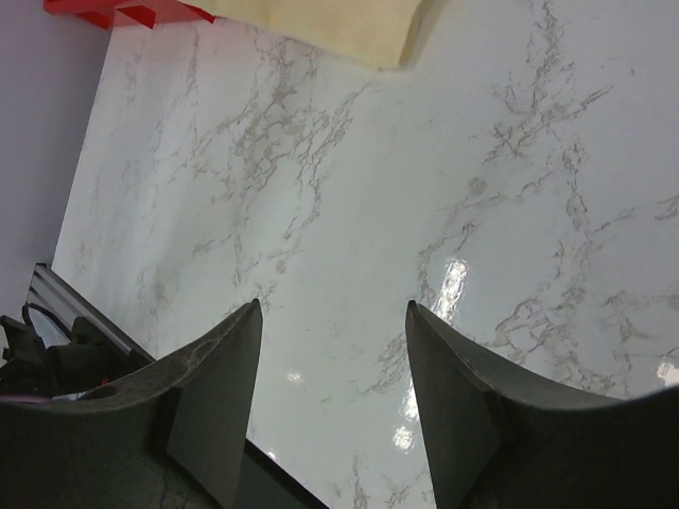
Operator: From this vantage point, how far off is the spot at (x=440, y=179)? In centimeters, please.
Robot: 31.4 centimeters
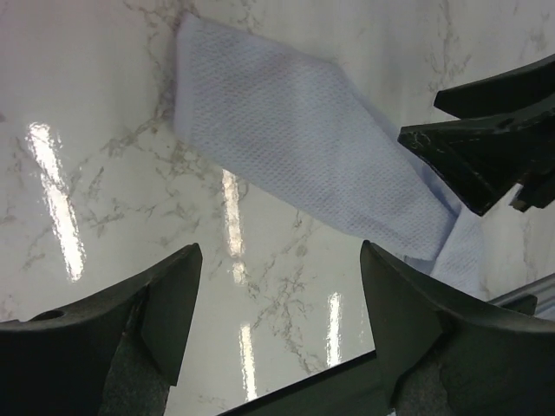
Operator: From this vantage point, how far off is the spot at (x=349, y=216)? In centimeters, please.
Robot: 33.9 centimeters
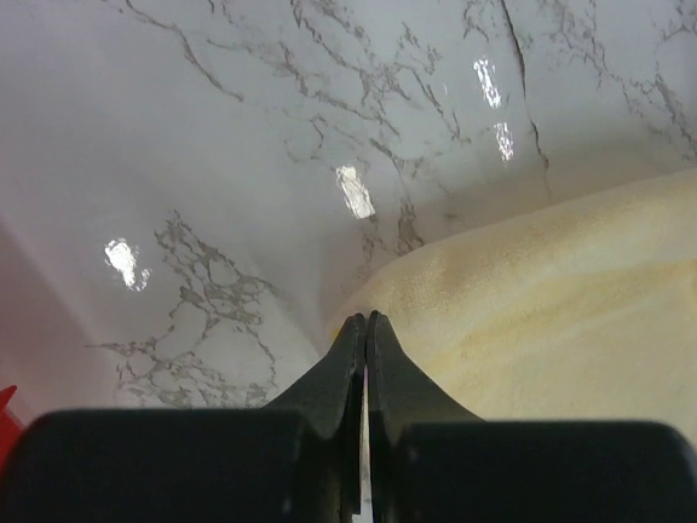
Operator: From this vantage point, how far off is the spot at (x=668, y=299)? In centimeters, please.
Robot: 25.7 centimeters
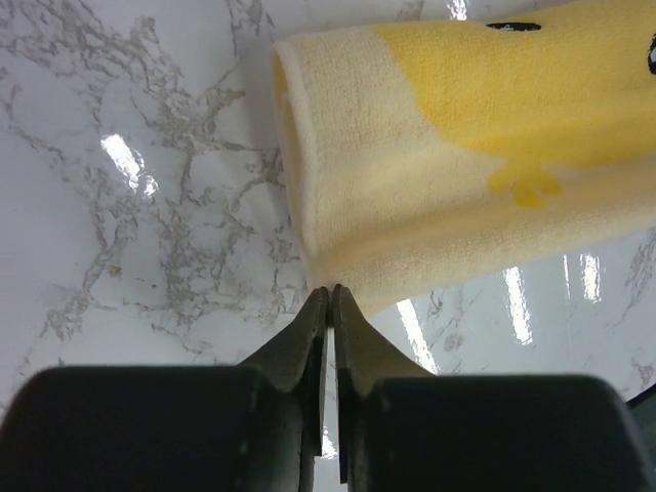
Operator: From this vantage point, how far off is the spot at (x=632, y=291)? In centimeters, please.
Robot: 27.0 centimeters
